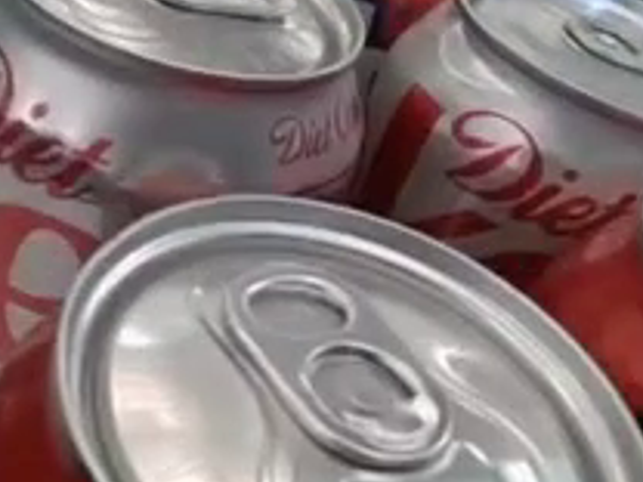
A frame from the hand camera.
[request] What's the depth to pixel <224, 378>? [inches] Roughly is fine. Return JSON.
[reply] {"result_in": 3}
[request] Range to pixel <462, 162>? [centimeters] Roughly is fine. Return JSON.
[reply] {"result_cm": 16}
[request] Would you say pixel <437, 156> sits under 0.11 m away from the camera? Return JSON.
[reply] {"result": false}
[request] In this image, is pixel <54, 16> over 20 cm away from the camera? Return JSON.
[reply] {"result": false}
